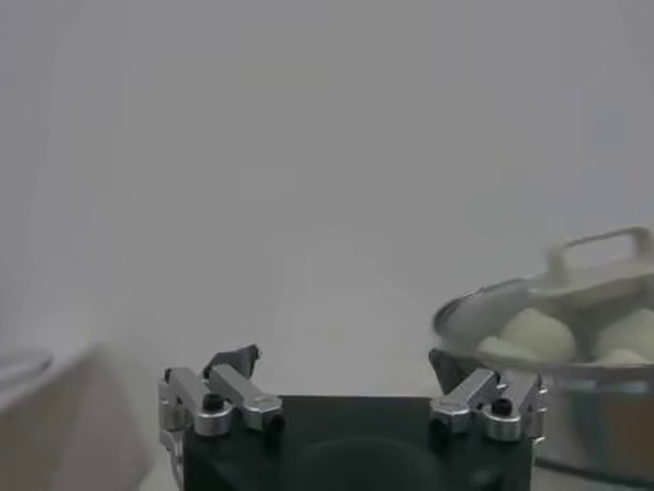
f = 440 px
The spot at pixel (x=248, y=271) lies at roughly fifty-eight centimetres from the camera.
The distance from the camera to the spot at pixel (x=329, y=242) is fifty-eight centimetres.
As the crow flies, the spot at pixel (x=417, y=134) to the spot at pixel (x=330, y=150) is eleven centimetres.
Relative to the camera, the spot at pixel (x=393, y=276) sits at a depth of fifty-nine centimetres.
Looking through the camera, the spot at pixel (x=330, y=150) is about fifty-seven centimetres away.
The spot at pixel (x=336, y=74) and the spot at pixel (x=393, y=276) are twenty-seven centimetres apart.
